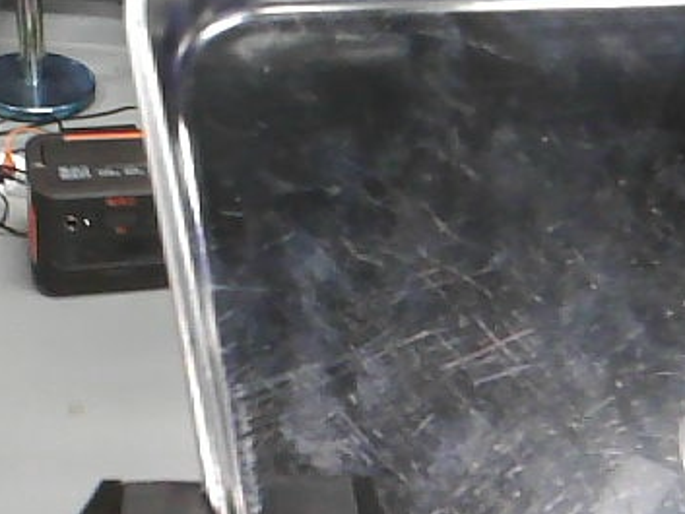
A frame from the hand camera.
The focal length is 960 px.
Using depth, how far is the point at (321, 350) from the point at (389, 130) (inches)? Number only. 1.7
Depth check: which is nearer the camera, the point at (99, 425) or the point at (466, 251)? point at (466, 251)
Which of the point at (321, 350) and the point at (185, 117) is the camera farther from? point at (185, 117)
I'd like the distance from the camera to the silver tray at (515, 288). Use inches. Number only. 6.3
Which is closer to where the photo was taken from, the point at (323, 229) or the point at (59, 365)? point at (323, 229)
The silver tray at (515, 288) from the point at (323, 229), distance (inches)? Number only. 1.3
